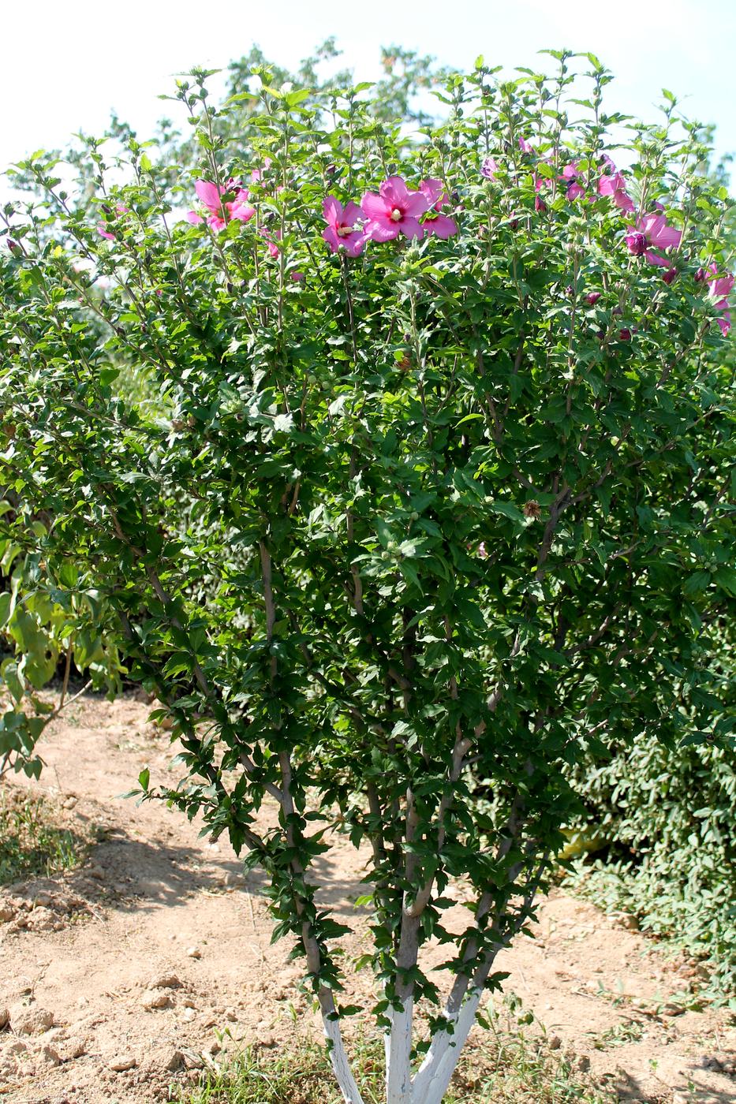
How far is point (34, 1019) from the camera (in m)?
2.949
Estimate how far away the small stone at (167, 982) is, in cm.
326.0
